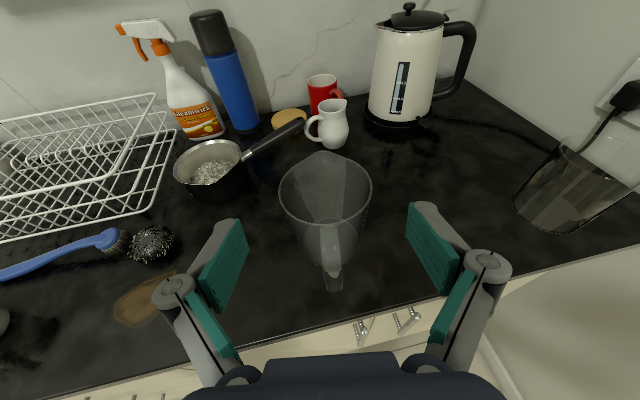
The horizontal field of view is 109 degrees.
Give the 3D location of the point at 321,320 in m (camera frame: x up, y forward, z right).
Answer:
(-0.172, 0.324, 0.002)

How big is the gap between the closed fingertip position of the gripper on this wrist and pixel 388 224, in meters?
0.30

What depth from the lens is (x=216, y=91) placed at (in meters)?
0.63

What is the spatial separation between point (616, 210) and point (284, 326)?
1.922 ft

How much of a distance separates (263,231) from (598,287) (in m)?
0.74

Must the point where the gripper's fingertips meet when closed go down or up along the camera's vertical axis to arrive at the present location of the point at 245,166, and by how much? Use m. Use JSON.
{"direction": "up", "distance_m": 0.090}

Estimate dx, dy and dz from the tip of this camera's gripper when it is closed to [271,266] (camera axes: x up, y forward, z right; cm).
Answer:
(-9.6, 24.7, -8.5)

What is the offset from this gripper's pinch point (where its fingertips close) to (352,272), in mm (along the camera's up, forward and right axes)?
(-100, 228, 49)

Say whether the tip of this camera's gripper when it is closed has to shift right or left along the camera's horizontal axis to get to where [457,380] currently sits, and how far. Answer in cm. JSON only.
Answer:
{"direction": "right", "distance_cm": 2.5}

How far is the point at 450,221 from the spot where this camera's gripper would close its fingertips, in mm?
355

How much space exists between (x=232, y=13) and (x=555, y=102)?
75.0 centimetres

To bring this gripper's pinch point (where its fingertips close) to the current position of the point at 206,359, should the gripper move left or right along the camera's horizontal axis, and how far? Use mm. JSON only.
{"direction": "left", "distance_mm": 38}

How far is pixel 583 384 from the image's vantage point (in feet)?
1.90

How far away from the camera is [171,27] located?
51.3 centimetres

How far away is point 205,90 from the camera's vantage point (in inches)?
22.61

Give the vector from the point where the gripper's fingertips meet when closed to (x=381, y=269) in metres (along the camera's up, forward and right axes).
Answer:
(-0.095, 0.226, 0.095)

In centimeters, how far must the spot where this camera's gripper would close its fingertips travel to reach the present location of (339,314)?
24.3

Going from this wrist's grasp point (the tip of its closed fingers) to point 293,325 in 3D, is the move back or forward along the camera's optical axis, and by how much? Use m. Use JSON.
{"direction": "forward", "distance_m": 0.187}

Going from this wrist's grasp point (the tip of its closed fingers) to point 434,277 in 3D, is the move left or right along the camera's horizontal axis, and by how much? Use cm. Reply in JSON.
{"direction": "right", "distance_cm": 5.0}

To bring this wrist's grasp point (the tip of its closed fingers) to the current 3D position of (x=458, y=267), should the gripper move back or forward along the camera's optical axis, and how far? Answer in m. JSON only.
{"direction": "back", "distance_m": 0.038}
